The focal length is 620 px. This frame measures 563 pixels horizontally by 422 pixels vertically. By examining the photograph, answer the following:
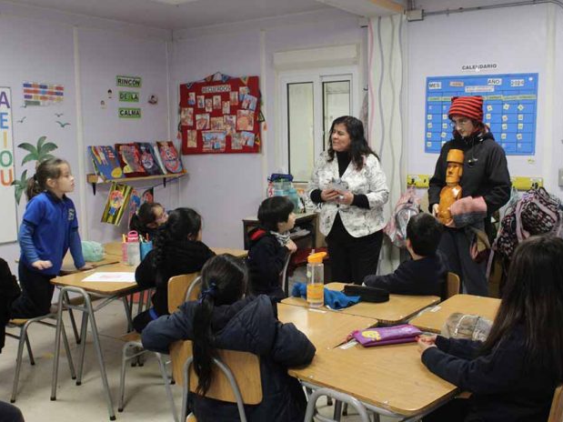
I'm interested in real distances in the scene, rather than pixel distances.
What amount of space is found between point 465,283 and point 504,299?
7.21 feet

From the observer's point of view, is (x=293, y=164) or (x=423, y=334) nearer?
(x=423, y=334)

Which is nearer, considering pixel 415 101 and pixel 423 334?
pixel 423 334

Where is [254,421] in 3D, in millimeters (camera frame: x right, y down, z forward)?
(-91, 700, 2073)

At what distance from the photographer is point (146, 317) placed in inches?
131

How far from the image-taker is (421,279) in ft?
9.37

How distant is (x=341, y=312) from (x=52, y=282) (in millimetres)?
1747

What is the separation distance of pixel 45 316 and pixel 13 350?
3.08 ft

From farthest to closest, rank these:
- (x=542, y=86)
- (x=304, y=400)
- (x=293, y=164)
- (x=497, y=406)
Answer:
(x=293, y=164)
(x=542, y=86)
(x=304, y=400)
(x=497, y=406)

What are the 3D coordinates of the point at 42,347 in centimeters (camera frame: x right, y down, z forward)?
(-166, 95, 430)

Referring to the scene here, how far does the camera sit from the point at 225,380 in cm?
205

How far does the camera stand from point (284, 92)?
5.83 m

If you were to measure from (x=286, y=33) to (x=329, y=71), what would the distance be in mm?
577

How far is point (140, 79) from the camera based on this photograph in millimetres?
6184

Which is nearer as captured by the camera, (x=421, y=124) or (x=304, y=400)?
(x=304, y=400)

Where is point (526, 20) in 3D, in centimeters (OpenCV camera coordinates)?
(170, -133, 437)

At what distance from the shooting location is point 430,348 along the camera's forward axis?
2.01m

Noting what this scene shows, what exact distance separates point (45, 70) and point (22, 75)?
0.24 m

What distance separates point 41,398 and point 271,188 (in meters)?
2.84

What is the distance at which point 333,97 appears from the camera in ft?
18.3

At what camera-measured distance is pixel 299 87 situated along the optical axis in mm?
5761

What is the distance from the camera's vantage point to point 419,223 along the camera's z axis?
2839 millimetres

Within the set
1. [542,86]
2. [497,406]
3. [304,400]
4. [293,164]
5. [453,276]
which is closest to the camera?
[497,406]
